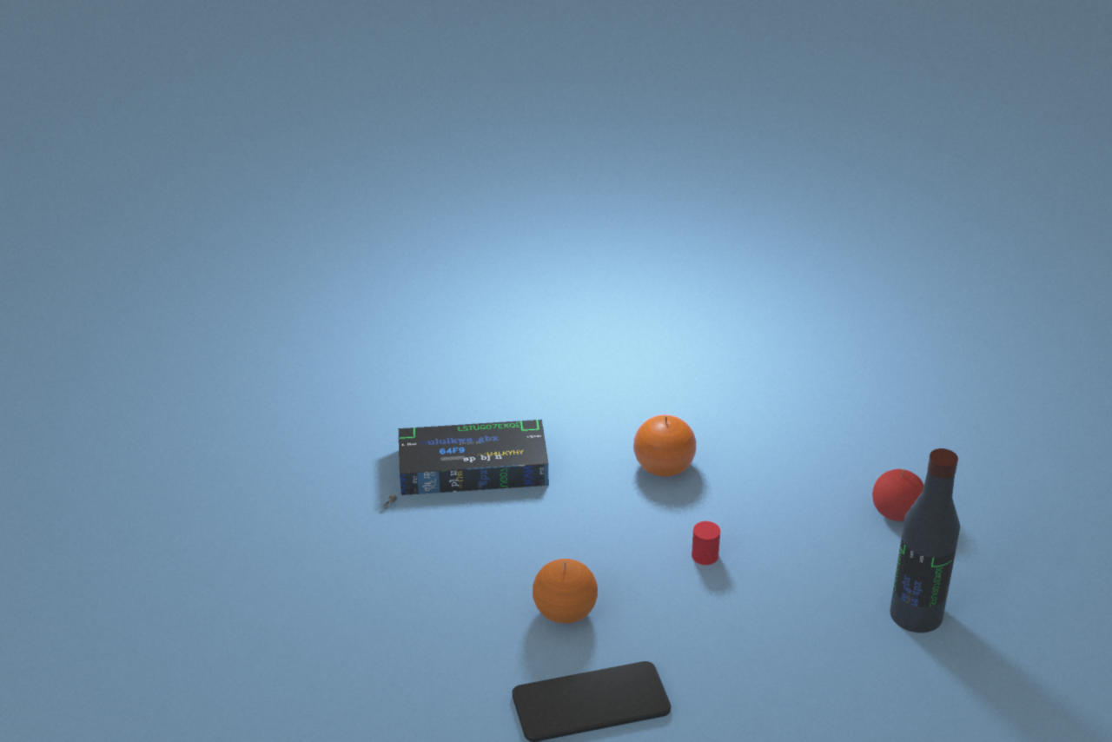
I want the one farther from the camera, the box near (473, 457) or the bottle near (927, 549).
The box
Distance from camera to the phone near (590, 701): does it exceed 3 metres?
No
Give me the depth of the cylinder near (705, 542).
About 1.92 metres
Compute the norm of the vector from the box near (473, 457) to the bottle near (927, 549).
About 0.58 metres
Which object lies further away from the lens, the spot at (661, 703) or the spot at (522, 485)?
The spot at (522, 485)
What's the camera depth reading for the spot at (989, 542)?
About 1.97 metres
Estimate the camera's range to the spot at (415, 487).
About 2.04 metres
